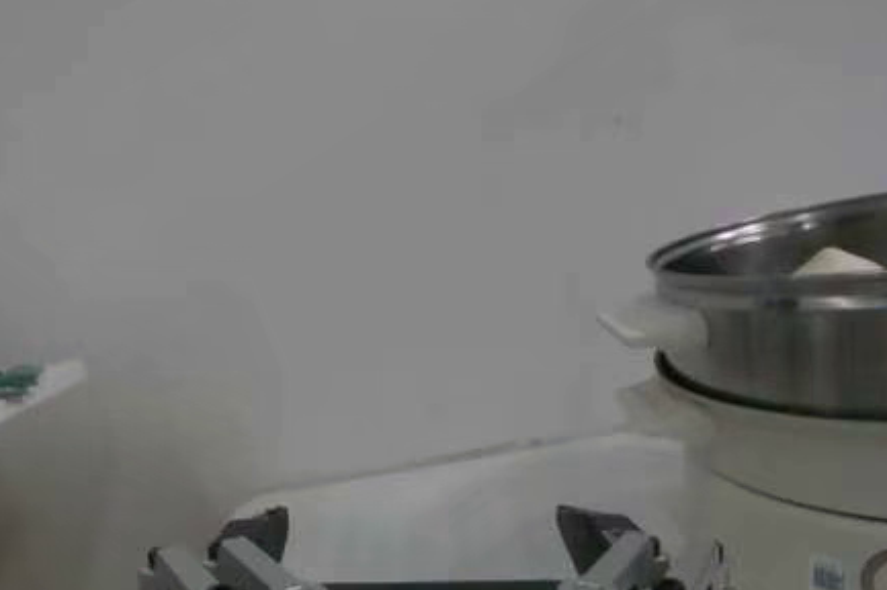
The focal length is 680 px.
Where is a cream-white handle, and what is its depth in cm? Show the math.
Position in the image: (650, 324)
Edge pixels: (601, 322), (705, 322)
Apparent size = 705 - 601 = 104 px
Physical size ≈ 6.5 cm
Depth = focal length * physical size / apparent size = 680 * 6.5 / 104 = 42.5 cm
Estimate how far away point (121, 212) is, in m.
0.74
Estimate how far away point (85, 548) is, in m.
0.85
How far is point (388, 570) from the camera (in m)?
0.58
